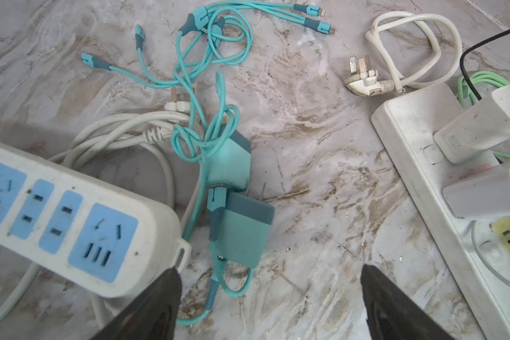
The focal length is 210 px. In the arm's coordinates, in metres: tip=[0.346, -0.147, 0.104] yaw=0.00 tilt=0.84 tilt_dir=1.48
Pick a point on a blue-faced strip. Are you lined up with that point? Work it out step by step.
Blue-faced strip: at (70, 223)
Going straight down, the gripper lands at: (261, 261)
Error right in the picture ≈ -0.118 m
Error up in the picture ≈ 0.024 m
Picture right, in the arm's axes = (cos(yaw), sin(yaw)) = (cos(0.00), sin(0.00)) = (1.000, 0.000)
Picture up, in the arm's axes = (-sin(yaw), cos(yaw)) = (0.000, 1.000)
Move = error right × picture right + error up × picture up = -0.118 × (1.000, 0.000) + 0.024 × (0.000, 1.000) = (-0.118, 0.024) m
Target = tip + move = (0.346, -0.147) + (-0.118, 0.024) = (0.228, -0.123) m
Length of the move = √((-0.118)² + 0.024²) = 0.120 m
Lined up (within 0.02 m)? 0.120 ≥ 0.02, so no
